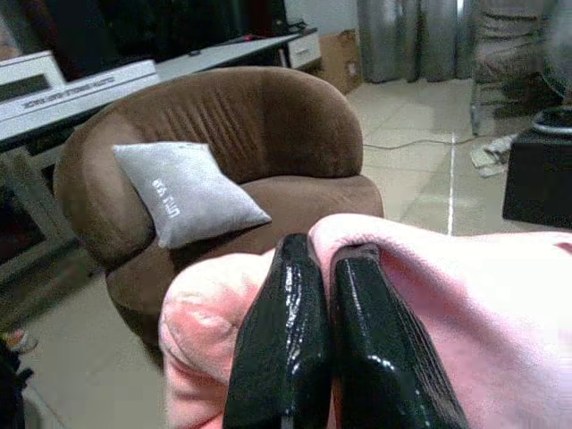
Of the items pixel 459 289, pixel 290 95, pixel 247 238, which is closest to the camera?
pixel 459 289

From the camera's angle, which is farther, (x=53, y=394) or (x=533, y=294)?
(x=53, y=394)

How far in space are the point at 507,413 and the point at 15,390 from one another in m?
1.244

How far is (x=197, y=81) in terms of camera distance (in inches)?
44.03

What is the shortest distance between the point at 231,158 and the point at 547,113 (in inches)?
41.33

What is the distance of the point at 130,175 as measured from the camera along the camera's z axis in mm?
908

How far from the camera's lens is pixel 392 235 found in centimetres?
9.1

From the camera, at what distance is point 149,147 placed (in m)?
0.942

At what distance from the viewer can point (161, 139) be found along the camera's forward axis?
3.430 feet

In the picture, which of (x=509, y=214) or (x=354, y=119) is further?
(x=509, y=214)

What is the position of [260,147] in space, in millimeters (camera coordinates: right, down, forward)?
(-87, -208, 1141)

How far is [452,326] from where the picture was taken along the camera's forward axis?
9.1 cm

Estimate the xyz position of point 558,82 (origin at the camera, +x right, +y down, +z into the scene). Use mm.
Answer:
(828, -402, 1120)

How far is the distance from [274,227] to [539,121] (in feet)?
3.110

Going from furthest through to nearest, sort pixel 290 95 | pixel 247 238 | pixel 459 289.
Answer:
pixel 290 95 > pixel 247 238 > pixel 459 289

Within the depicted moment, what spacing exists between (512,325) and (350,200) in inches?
33.53

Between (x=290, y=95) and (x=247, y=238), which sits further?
(x=290, y=95)

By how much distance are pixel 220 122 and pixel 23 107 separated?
738mm

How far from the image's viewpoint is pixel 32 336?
4.105 feet

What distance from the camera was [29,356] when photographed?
1.179 metres

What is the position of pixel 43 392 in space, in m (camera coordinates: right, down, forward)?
(-0.697, 0.510, 1.041)

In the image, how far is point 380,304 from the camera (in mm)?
68

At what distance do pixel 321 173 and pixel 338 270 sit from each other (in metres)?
1.010
